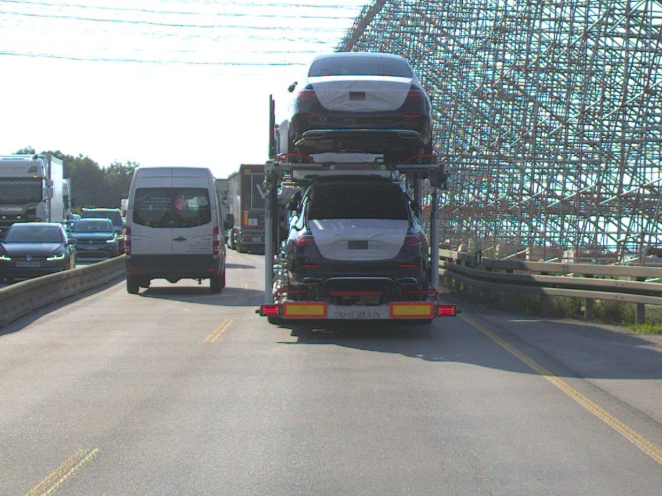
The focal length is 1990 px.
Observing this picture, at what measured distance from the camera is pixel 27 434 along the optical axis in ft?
46.4

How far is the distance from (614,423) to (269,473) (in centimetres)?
404

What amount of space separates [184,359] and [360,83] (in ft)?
16.6

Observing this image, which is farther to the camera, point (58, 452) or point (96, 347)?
point (96, 347)

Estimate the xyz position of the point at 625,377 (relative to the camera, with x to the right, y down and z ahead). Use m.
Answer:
(2.90, 1.27, 19.53)

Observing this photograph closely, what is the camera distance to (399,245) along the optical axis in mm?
25123

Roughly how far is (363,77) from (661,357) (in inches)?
224

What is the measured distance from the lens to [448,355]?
74.7 feet

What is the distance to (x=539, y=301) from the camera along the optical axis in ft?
117

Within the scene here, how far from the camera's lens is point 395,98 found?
82.2ft

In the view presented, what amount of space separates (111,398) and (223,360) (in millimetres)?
4838

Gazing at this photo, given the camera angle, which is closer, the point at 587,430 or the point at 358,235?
the point at 587,430

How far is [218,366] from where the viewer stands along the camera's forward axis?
20.9 metres

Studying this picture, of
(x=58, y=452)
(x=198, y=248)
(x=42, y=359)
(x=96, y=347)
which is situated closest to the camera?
(x=58, y=452)

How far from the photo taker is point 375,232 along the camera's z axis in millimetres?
25088

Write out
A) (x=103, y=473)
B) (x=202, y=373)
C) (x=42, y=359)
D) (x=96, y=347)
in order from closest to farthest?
(x=103, y=473) → (x=202, y=373) → (x=42, y=359) → (x=96, y=347)

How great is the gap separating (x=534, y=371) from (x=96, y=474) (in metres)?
9.01

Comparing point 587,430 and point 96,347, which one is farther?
point 96,347

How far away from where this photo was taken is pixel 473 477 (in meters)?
11.9

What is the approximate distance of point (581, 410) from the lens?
1608 centimetres

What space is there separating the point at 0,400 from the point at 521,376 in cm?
543

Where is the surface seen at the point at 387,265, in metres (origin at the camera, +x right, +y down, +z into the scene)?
(0.77, 0.24, 26.85)

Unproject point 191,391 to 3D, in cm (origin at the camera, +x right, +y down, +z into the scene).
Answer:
(-125, 128, 1785)
